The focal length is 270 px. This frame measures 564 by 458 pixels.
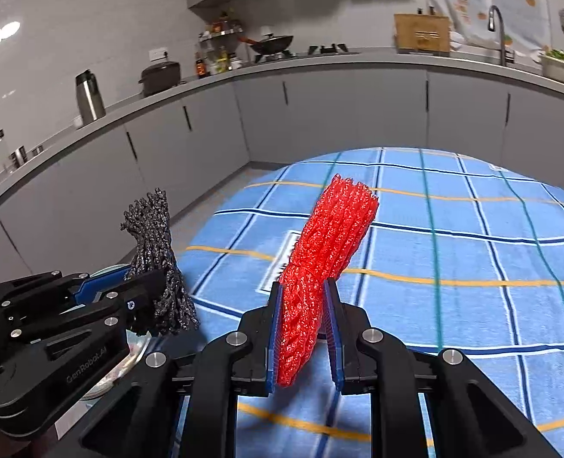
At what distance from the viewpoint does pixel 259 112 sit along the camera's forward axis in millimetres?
1662

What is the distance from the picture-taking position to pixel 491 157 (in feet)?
3.33

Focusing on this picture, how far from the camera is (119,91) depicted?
4.697 feet

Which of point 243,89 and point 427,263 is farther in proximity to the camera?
point 243,89

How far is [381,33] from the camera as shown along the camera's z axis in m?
1.35

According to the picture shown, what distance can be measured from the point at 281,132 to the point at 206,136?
48.9 cm

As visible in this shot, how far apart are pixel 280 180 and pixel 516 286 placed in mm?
365

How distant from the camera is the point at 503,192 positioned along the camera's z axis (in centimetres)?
29.9

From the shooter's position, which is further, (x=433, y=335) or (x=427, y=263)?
(x=427, y=263)

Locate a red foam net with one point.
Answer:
(325, 265)

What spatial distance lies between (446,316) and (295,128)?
1.57 meters

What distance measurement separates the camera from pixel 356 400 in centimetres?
15.7

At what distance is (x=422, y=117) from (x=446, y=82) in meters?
0.24

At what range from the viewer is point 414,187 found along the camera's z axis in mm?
360

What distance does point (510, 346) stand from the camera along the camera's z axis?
0.14 m

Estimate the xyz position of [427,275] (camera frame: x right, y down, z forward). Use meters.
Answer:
(0.147, 0.048, 0.237)

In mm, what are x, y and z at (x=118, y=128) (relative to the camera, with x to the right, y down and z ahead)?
(-818, -482, 1060)

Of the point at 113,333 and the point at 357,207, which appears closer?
the point at 113,333
